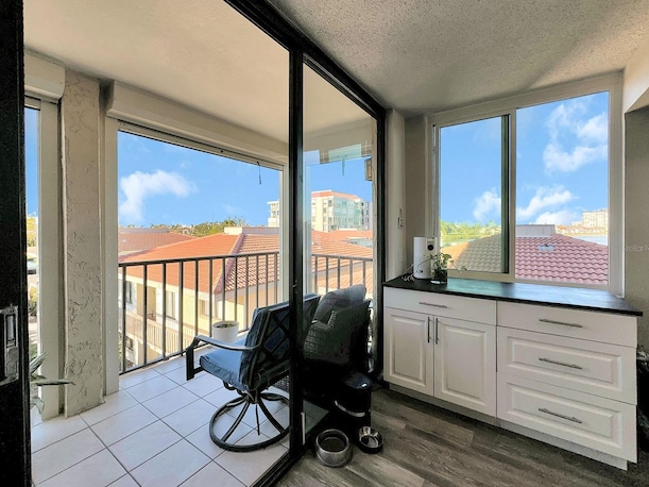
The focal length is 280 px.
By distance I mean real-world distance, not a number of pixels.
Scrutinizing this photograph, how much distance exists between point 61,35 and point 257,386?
88.7 inches

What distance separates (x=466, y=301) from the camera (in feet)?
6.28

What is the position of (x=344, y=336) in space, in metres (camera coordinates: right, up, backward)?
(0.15, -0.69, -2.09)

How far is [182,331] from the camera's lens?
302 cm

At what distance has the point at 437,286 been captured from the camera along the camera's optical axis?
2.15 meters

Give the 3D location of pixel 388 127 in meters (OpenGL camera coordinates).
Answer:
(0.57, 1.05, -2.58)

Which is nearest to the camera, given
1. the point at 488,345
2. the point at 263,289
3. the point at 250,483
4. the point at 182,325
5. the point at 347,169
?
the point at 250,483

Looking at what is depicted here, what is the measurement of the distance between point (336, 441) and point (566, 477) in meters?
1.22

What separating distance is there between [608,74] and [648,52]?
0.49 metres

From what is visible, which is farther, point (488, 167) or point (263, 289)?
point (263, 289)

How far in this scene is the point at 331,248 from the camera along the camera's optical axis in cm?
212

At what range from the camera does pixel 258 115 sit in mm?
2710

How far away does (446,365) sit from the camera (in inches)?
77.9

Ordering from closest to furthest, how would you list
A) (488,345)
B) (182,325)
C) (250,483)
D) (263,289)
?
(250,483)
(488,345)
(182,325)
(263,289)

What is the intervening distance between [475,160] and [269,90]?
1858mm

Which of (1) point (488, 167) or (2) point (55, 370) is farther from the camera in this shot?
(1) point (488, 167)

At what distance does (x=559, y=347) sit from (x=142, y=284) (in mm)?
3334

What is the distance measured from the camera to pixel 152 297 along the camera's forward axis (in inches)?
114

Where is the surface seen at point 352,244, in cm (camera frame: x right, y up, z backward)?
(22, -1, -230)

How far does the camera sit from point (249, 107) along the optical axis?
8.35 ft

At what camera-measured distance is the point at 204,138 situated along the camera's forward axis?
2.69m

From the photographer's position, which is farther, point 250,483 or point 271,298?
point 271,298

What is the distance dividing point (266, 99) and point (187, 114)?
2.37 ft
